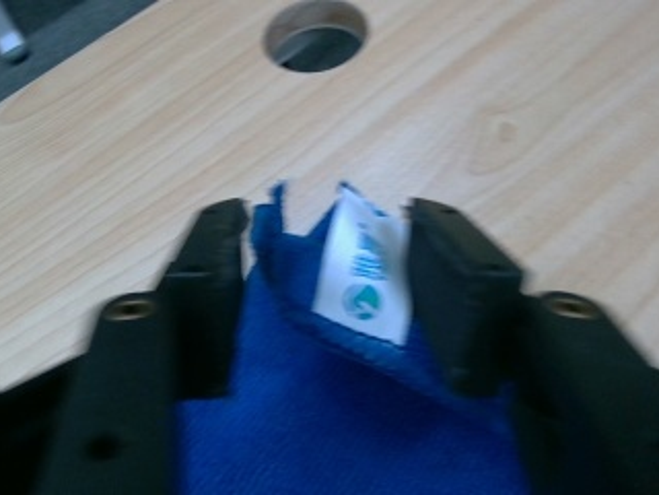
Can you tell how far the spot at pixel 507,341 is from the camera?
Approx. 3.2 inches.
Can you tell how far the spot at pixel 50,236 is from the camera?
Approx. 6.9 inches.
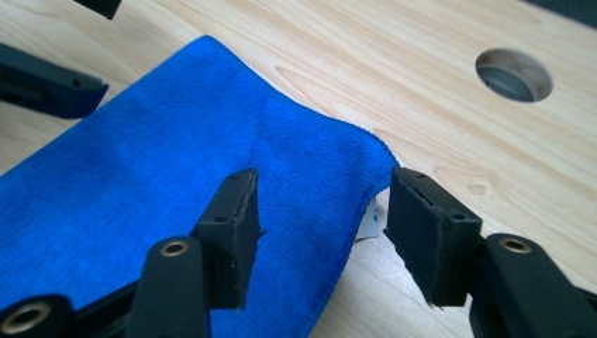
Can you tell how far the small white tag at pixel 369,224 is from the camera?
Approx. 5.7 inches.
Can you tell how far the spot at pixel 230,20 is from the camera?
Approx. 8.7 inches.
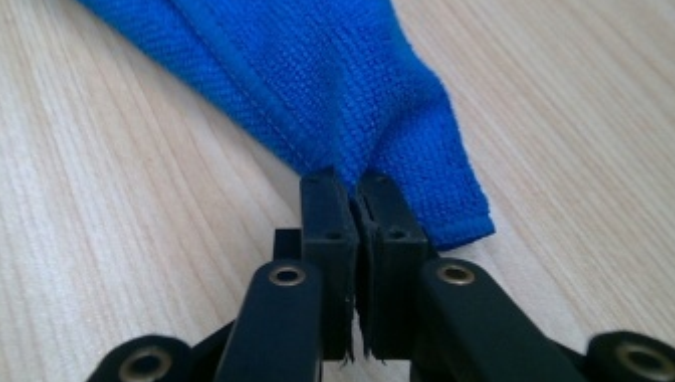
Can you tell how far the spot at pixel 111,222 is from the camera?
Approx. 4.2 inches.
Can you tell how far the spot at pixel 444,39 is from the camera?
Approx. 5.8 inches.
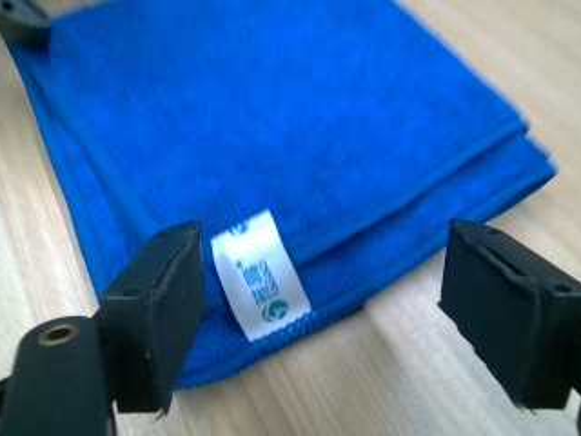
Can you tell how far the spot at pixel 496,49 is from the camera?
Approx. 7.5 inches.
Can you tell how far the cloth at pixel 269,137 is from the camera?
Approx. 5.6 inches.
